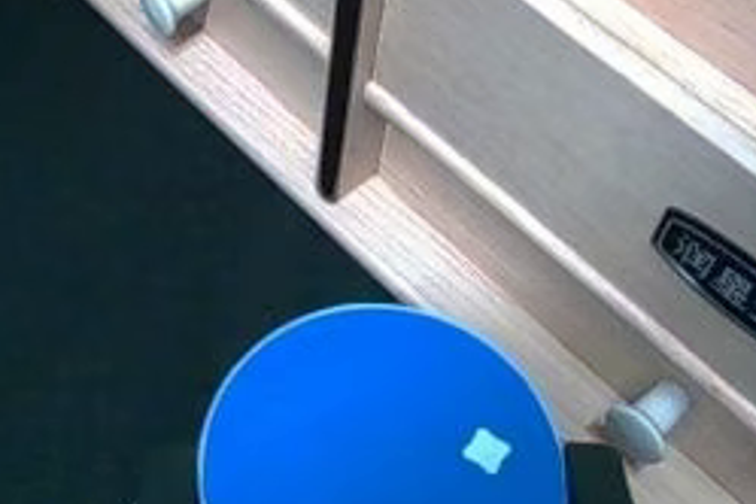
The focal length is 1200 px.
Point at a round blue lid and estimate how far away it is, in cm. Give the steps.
Location: (378, 450)
Edge pixels: (198, 484), (563, 484)
Apparent size = 563 - 198 = 365 px
Physical size ≈ 4.8 cm
Distance = focal length * physical size / apparent size = 1200 * 4.8 / 365 = 15.8 cm
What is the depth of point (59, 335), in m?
0.243
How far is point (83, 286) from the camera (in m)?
0.250
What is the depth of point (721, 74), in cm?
23.8
